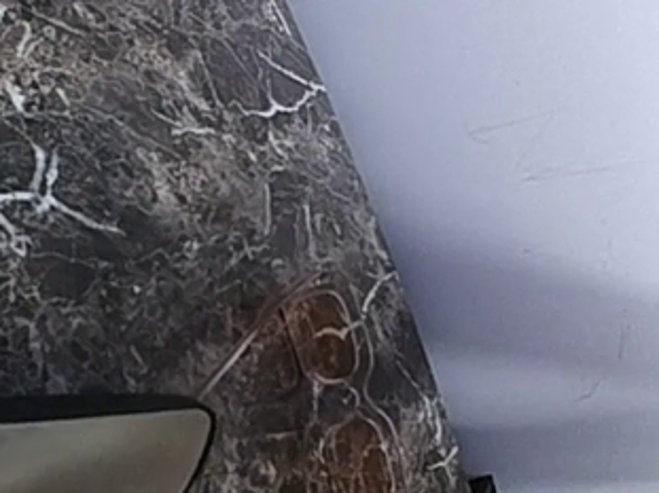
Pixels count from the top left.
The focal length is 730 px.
Give the range difference of the point at (388, 189) relative to the point at (285, 462). (Unit: millimetres) Tell me briefly.

It's 345 mm farther away.

Looking at this photo, what's the depth of the point at (651, 286) (millimetres)? Tell me briefly.

About 638 mm.

Distance, the point at (405, 147) to the point at (630, 301) (millimetres)? Tell me briefly.

Estimated: 260 mm.

The point at (405, 147) is further than the point at (242, 468) by how much (millimetres)? Tell me briefly.

Around 370 mm deeper.

How far is the point at (388, 189) from the point at (412, 244) (millimetres)? Tell me briefly.

Straight line: 58 mm.

How far away does the point at (412, 244) sit from the point where this was shot (millimetres)? Tell me briefly.

Depth: 715 mm.

